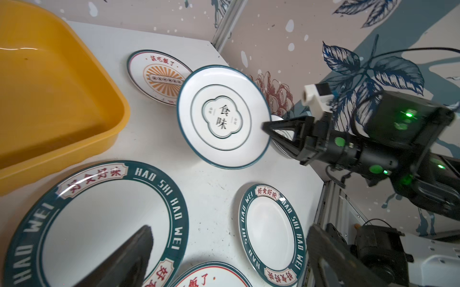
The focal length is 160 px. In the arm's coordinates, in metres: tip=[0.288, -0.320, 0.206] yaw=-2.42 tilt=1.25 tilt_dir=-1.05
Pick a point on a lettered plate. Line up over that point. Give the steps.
Lettered plate: pixel (222, 107)
Where the gripper would land: (153, 268)
Error right in the picture: about 0.033 m
Error up in the picture: about 0.210 m
Picture right, in the arm's axes = (cos(yaw), sin(yaw)) = (cos(-2.42), sin(-2.42)) = (-0.751, -0.661)
Picture up, in the arm's axes = (-sin(yaw), cos(yaw)) = (0.661, -0.751)
Move = error right * picture right + error up * picture up = 0.033 * (-0.751, -0.661) + 0.210 * (0.661, -0.751) = (0.114, -0.180) m
New position = tip + move = (0.288, -0.320) + (0.114, -0.180) = (0.402, -0.500) m
Length of the move = sqrt(0.114^2 + (-0.180)^2) = 0.213 m
Already lined up (within 0.02 m)? 0.213 >= 0.02, so no
